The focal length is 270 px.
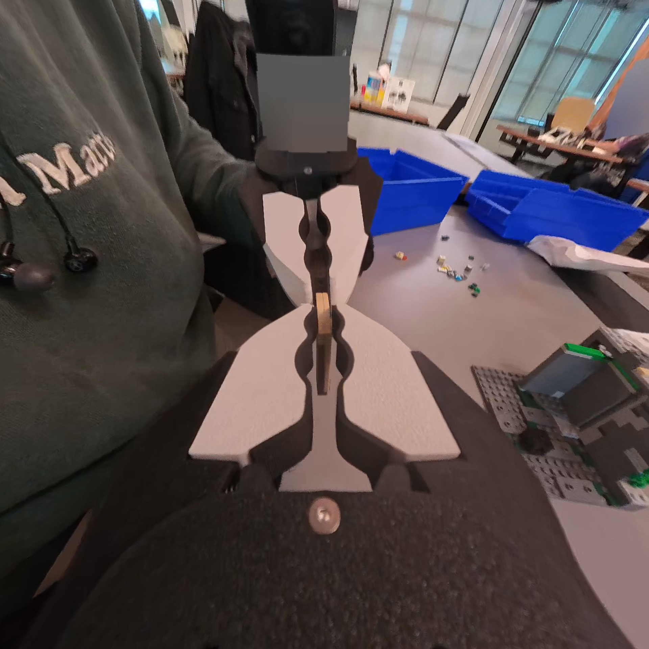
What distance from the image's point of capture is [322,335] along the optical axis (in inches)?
5.32

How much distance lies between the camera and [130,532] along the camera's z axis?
51 mm

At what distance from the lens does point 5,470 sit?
104 mm

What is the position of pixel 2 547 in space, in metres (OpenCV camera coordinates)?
(-0.146, 0.101, 0.123)

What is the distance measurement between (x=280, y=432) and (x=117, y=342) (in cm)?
14.2

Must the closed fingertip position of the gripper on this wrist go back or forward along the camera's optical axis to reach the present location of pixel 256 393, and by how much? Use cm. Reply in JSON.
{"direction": "back", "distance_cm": 6.5}

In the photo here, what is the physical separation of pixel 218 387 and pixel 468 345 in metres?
0.329

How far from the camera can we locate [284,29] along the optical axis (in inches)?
5.37

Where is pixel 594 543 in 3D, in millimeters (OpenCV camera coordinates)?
(196, 159, 198)

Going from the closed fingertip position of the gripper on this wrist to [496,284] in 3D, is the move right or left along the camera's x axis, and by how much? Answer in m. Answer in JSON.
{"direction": "right", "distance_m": 0.293}

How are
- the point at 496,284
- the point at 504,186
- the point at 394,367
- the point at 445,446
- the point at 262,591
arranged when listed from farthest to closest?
the point at 504,186
the point at 496,284
the point at 394,367
the point at 445,446
the point at 262,591

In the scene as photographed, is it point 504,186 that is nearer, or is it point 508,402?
point 508,402

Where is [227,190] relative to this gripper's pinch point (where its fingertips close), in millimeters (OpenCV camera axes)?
(-111, -145, 168)

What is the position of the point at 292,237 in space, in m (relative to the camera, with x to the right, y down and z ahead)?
(-0.019, -0.052, 0.163)

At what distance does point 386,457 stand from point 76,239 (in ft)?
0.569

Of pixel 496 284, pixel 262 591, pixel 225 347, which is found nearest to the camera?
pixel 262 591

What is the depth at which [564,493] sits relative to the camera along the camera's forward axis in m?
0.214

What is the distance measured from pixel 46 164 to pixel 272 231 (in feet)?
0.339

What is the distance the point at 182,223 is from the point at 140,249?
99mm

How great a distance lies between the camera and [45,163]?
4.76 inches

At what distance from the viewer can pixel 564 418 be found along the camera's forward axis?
26.7 cm

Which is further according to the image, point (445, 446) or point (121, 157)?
point (121, 157)

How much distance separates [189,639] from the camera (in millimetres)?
37

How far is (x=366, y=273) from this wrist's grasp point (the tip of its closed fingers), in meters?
0.289

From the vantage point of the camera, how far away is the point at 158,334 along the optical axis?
0.189m

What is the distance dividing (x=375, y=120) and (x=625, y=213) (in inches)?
50.77
